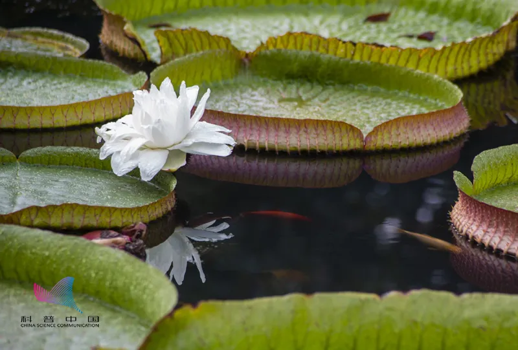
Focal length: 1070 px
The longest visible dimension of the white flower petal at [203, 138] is twelve centimetres.
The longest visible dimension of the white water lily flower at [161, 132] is twenty-four centimetres.
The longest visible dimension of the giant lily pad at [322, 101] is seventy-four centimetres.
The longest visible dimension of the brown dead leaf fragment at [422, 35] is nine centimetres.
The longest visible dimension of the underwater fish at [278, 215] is thirteen centimetres.
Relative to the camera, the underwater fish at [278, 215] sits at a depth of two hundred six centimetres.
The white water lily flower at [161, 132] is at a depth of one hundred ninety-eight centimetres.
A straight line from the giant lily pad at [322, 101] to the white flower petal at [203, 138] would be fifty-four centimetres long.
